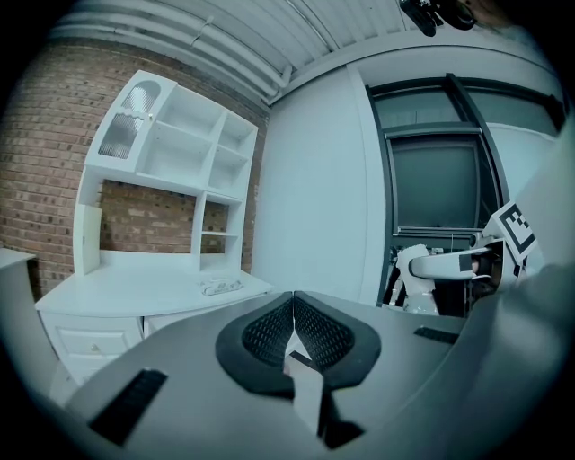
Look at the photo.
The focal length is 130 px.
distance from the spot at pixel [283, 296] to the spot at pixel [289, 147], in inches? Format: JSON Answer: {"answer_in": 51.2}
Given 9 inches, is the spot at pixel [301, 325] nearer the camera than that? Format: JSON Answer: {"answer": true}
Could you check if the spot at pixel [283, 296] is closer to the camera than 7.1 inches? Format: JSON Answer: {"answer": true}
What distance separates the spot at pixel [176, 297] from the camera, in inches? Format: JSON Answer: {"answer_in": 15.6}
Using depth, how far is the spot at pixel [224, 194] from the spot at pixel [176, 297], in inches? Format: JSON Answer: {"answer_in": 25.2}
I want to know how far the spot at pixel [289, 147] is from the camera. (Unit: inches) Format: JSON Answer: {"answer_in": 44.4}
